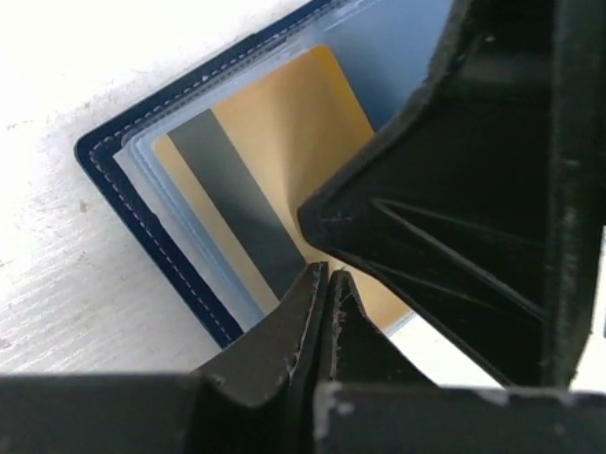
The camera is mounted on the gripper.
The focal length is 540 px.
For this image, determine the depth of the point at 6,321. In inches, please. ~5.6 in.
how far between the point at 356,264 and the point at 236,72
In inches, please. ~2.4 in.
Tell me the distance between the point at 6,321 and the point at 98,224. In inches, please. ~1.3 in.
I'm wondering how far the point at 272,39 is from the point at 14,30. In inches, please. ~2.5 in.
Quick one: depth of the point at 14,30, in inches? ~5.2 in.
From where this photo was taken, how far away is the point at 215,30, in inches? ~5.9 in.
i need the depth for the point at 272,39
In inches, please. ~6.0 in.
